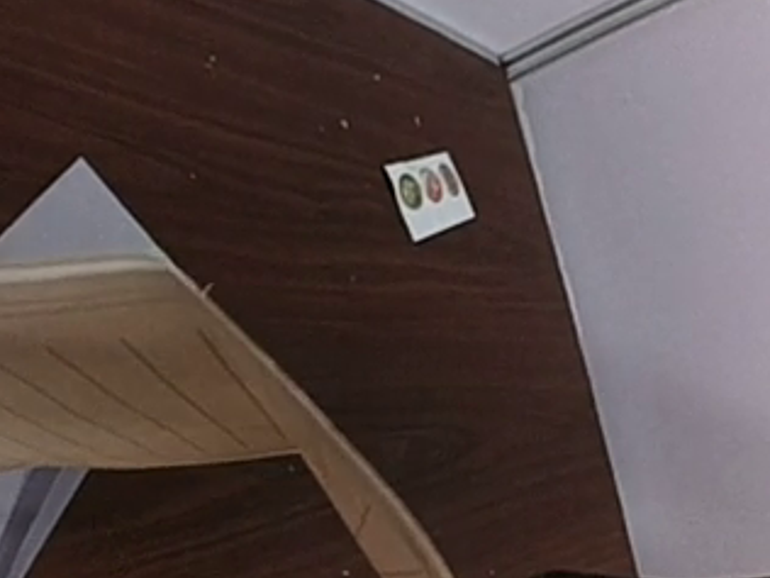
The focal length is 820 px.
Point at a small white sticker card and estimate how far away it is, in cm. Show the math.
Pixel: (434, 203)
Opposite edges: (414, 158), (445, 230)
Size in pixels = √((445 − 414)² + (230 − 158)²) = 78 px
Actual size ≈ 6.9 cm
Depth = focal length × actual size ÷ size in pixels = 820 × 6.9 ÷ 78 = 72.5 cm
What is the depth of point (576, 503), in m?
0.759
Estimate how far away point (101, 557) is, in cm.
35.5
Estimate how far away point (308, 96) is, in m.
0.618
